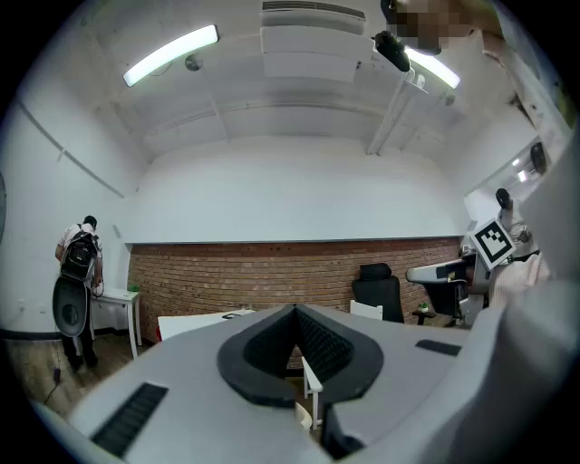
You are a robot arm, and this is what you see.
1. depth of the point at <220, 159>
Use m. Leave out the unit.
1.66
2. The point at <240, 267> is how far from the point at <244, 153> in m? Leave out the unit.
1.51
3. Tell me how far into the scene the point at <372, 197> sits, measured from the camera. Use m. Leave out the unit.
1.50
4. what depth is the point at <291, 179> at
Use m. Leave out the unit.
1.54
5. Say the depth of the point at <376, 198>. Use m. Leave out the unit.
1.49
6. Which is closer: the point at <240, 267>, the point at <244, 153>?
point at <240, 267>
